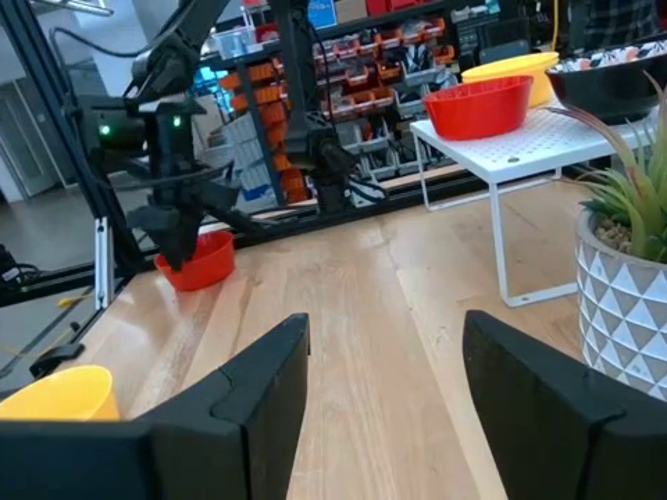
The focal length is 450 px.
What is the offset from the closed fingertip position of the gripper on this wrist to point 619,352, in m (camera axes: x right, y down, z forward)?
(0.148, 0.038, 0.139)

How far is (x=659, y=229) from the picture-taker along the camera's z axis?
22.3 cm

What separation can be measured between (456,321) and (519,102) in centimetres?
23.9

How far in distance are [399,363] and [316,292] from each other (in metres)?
0.185

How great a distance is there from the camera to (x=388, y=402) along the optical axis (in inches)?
13.73

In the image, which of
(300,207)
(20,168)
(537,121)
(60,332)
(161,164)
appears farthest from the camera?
(20,168)

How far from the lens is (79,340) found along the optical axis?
0.587m

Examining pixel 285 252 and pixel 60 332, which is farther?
pixel 60 332

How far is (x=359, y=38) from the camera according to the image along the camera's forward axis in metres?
2.052

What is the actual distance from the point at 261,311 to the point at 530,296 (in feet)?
0.973

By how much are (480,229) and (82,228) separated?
12.161 ft

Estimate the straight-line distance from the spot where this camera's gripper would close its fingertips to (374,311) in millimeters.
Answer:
371

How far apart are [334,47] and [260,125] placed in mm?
816

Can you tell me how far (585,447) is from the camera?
0.198ft

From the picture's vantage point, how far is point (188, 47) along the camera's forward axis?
55.3 centimetres

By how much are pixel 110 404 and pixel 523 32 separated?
2460mm

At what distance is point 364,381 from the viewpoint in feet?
1.240

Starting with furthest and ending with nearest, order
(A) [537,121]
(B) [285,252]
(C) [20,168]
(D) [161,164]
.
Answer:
1. (C) [20,168]
2. (B) [285,252]
3. (D) [161,164]
4. (A) [537,121]

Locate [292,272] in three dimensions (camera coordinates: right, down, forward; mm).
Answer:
(-56, 32, 620)

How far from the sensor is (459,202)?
70.0 centimetres

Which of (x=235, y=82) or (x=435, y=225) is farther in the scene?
(x=235, y=82)

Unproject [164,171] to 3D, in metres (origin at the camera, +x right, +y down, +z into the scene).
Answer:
(-0.208, -0.097, 0.558)

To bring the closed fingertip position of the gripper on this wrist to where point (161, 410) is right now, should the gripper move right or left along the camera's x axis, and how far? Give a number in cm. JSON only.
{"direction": "left", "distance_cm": 3.6}

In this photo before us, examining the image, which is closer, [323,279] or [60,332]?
[323,279]

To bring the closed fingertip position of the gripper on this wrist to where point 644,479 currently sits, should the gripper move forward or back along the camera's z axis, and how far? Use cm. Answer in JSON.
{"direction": "back", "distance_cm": 5.9}

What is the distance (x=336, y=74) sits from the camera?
2111 millimetres

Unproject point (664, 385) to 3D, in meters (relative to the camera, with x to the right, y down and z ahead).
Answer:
(0.174, 0.071, 0.232)
